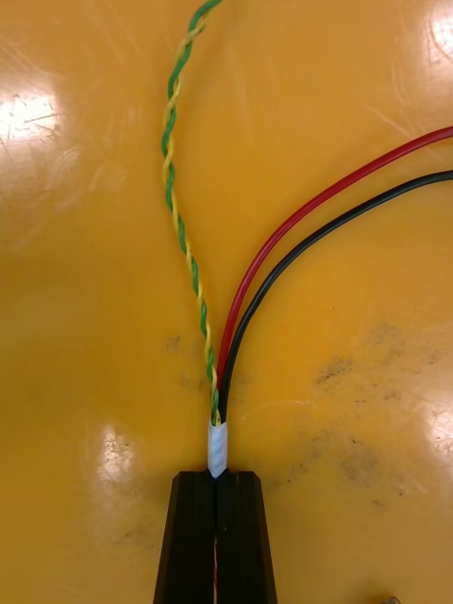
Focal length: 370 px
[INFO] the point at [310, 364] distance from viewpoint: 90 mm
[INFO] sensor-to-point at [325, 149] distance: 76 mm
[INFO] the point at [192, 196] depth from viewpoint: 80 mm
[INFO] closer: the point at [171, 207] or the point at [121, 490]: The point at [171, 207]
